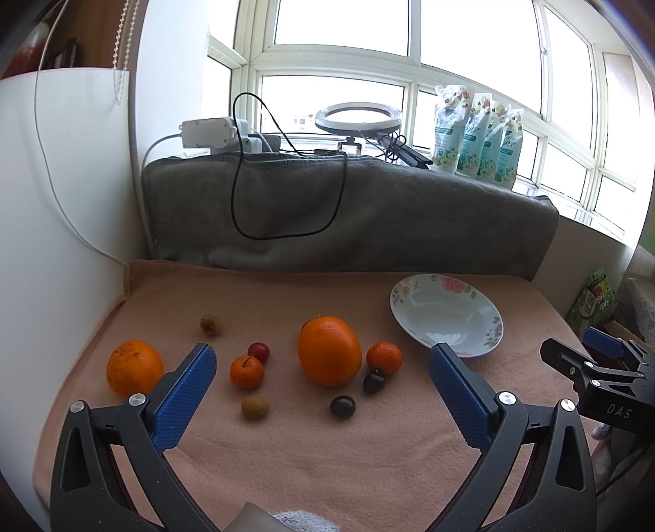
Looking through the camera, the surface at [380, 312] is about 36.0 centimeters away.
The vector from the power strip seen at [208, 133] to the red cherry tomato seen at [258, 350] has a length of 33.0 centimeters.
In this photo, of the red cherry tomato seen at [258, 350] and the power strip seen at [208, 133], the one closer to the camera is the red cherry tomato.
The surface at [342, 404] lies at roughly 22.0 centimeters from the camera.
